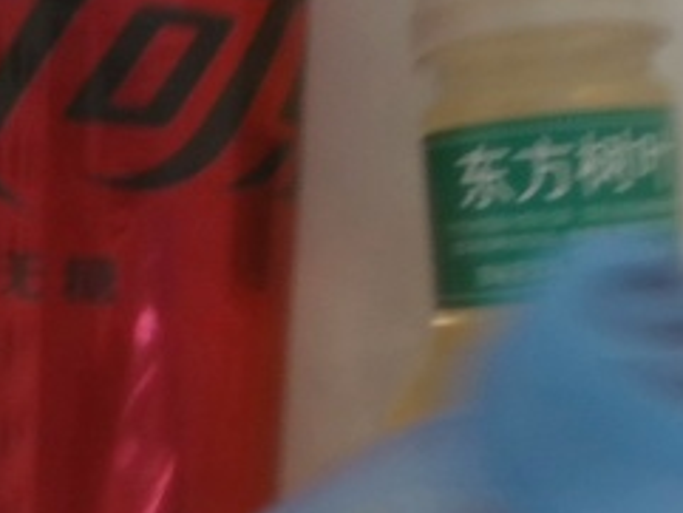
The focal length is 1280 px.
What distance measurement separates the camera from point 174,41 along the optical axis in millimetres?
202

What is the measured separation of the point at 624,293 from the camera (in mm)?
177

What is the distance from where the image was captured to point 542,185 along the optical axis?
199 mm

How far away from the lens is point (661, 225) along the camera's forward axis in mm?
205

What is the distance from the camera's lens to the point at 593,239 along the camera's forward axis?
0.193m

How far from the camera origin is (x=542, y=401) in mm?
173

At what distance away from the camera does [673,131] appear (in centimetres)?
20.7

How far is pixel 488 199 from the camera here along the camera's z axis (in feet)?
0.660
